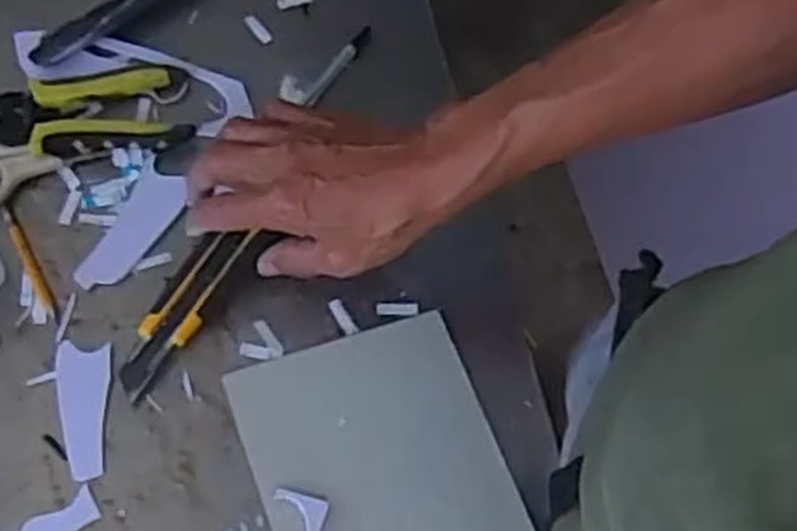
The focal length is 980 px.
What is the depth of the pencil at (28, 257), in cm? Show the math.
Opposite edges: (6, 206), (53, 323)
Real size parallel to the image plane ≈ 7.7 cm
Size in pixels = √((53 - 6)² + (323 - 206)²) = 126 px
Depth = focal length · real size / size in pixels = 980 · 7.7 / 126 = 59.9 cm
